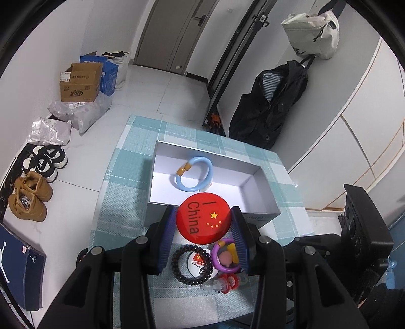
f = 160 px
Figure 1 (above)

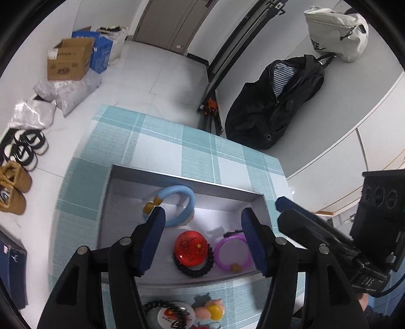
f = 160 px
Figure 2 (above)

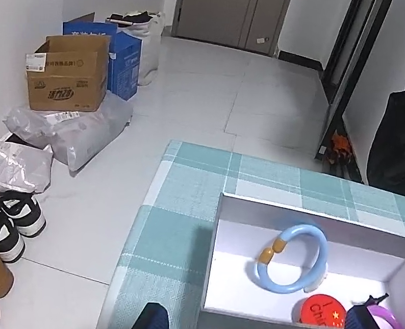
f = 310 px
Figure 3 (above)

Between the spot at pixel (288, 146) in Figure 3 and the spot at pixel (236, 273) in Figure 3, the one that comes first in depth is the spot at pixel (236, 273) in Figure 3.
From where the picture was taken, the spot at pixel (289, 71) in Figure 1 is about sixteen inches away.
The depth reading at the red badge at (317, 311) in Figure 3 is eight inches.
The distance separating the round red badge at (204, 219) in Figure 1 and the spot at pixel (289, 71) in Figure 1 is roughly twenty-four inches.
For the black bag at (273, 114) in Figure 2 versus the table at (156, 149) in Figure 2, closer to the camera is the table.
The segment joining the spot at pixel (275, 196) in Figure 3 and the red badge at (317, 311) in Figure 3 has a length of six inches.
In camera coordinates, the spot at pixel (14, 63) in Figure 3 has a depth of thirty-six inches.
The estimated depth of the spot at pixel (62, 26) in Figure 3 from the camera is forty-four inches.
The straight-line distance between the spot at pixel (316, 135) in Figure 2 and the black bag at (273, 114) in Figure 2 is seven inches.
